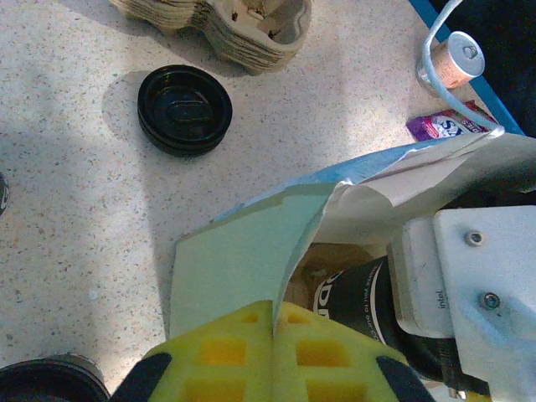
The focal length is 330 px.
How far do the arm's fingertips sit from the open pale paper bag at column 234, row 260?
(A) 8.8cm (B) 84.9cm (C) 39.8cm (D) 18.7cm
Answer: (A) 8.8cm
